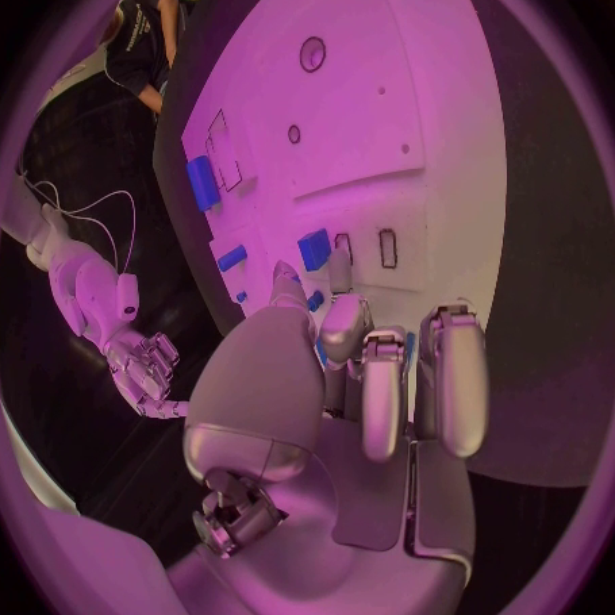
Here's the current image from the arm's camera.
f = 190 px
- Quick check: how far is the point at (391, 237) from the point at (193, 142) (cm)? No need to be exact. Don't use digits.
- thirty centimetres
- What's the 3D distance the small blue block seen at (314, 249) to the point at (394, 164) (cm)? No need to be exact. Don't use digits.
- seven centimetres
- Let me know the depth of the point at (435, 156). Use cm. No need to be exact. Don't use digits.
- eight centimetres
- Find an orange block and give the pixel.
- not visible
